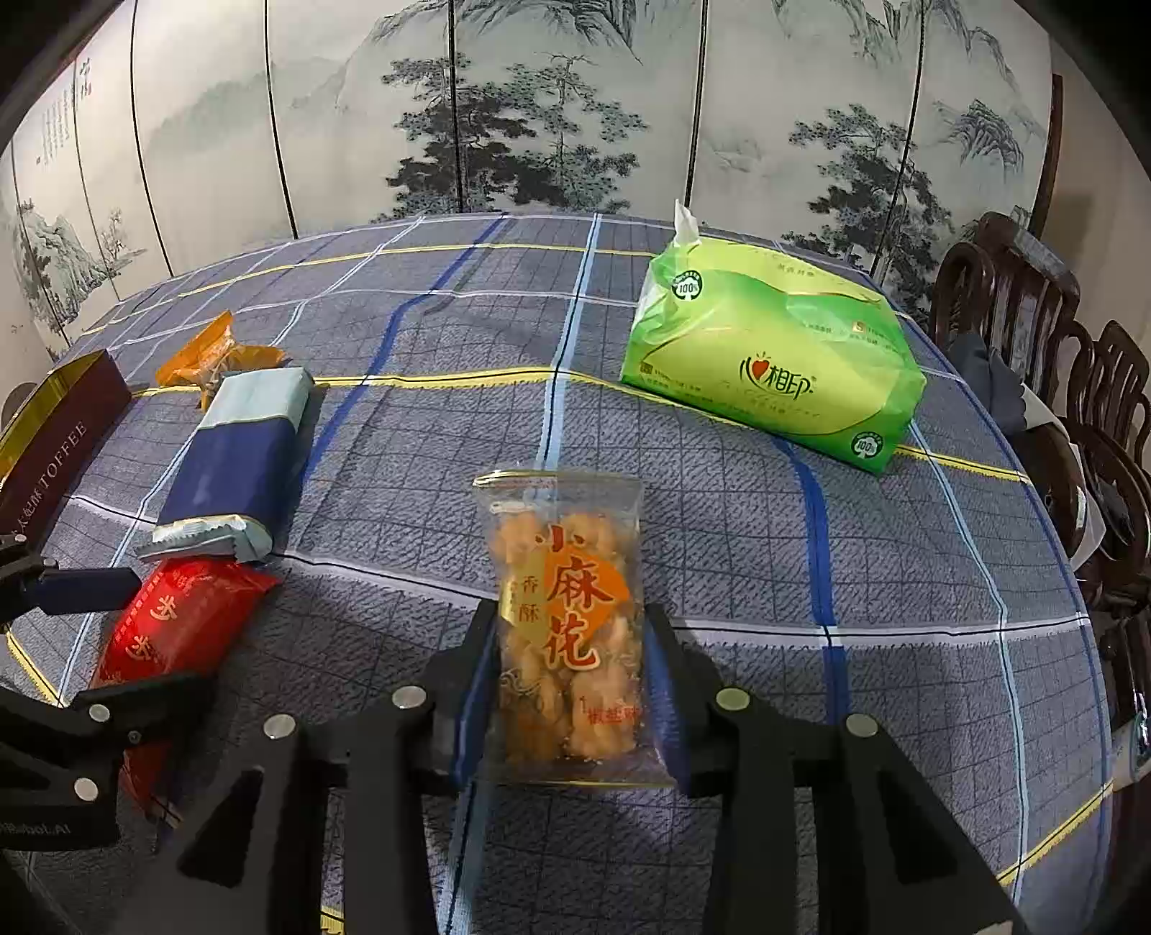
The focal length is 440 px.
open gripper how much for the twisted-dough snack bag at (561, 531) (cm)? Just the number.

3.5

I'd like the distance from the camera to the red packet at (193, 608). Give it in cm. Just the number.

10.4

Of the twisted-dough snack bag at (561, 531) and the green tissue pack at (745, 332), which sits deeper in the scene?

green tissue pack

